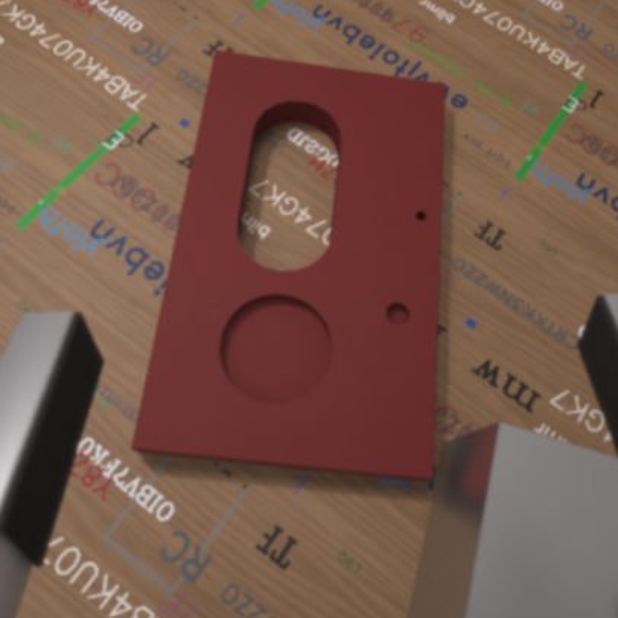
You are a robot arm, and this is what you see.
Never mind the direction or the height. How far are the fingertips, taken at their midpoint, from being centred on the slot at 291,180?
11cm

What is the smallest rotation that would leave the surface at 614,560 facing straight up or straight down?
0 deg

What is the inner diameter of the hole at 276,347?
5cm

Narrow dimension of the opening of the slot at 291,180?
4cm

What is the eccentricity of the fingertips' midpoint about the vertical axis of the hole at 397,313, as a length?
6cm

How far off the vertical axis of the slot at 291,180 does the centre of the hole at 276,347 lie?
8cm

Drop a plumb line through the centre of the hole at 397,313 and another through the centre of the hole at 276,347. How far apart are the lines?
5cm

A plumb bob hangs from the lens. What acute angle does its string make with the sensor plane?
72 deg

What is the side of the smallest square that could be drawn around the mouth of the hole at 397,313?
1cm

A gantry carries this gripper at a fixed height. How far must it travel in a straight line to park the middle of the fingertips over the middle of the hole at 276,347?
3cm

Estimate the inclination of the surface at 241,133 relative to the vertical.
90 deg

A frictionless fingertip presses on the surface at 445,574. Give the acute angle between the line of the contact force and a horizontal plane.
0 deg

